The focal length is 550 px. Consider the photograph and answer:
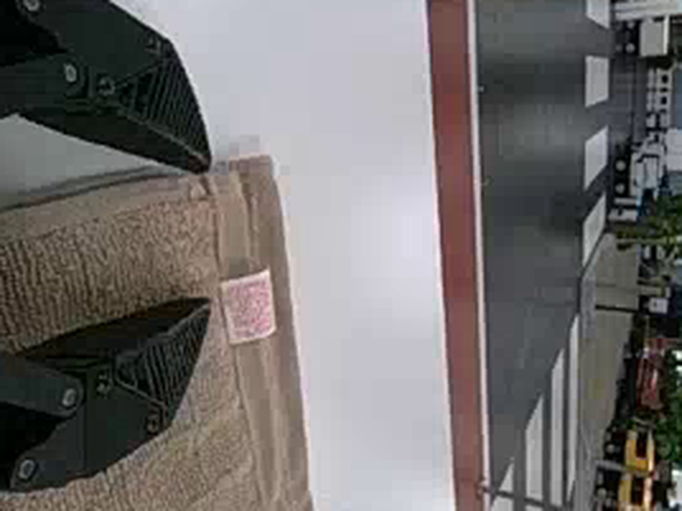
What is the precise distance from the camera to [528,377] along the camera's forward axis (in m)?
4.246

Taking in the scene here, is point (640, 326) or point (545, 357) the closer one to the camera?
point (545, 357)

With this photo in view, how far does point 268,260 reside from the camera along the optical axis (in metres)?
0.246

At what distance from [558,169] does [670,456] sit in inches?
266.21

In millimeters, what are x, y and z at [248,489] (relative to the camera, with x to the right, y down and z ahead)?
(-41, 105, 256)

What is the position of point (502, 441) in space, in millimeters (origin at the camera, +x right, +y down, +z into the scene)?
(1117, 1283, 3746)

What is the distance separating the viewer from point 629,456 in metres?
8.443

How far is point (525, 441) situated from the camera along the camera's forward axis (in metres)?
4.319

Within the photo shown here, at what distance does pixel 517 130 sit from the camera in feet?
11.801

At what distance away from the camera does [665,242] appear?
7.726 m

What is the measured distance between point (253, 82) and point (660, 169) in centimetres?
969.5

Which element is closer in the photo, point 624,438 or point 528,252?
point 528,252

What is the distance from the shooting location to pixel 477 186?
2973 millimetres

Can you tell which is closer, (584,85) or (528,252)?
(528,252)

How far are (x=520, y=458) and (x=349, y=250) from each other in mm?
4466

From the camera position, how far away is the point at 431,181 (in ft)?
1.342

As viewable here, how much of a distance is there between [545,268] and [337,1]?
461.6 cm

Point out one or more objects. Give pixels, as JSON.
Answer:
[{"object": "towel", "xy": [80, 263]}]
